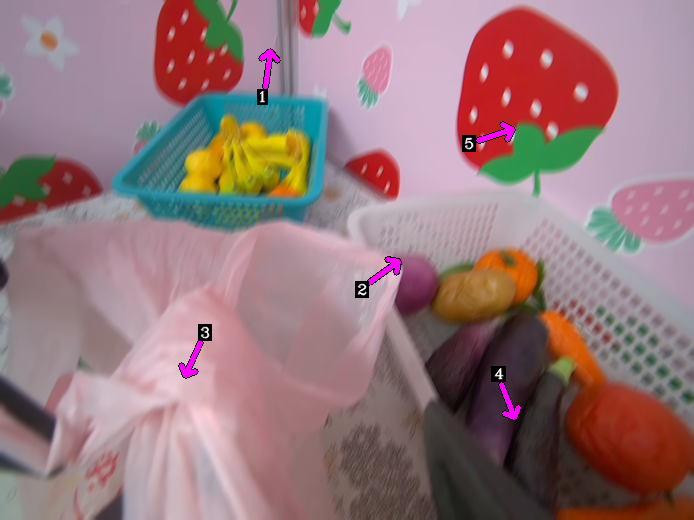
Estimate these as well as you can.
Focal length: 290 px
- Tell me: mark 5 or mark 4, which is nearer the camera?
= mark 4
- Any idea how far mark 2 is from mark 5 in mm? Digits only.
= 223
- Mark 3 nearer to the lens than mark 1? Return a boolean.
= true
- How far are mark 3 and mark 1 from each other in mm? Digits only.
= 722
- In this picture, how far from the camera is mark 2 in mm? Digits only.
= 348
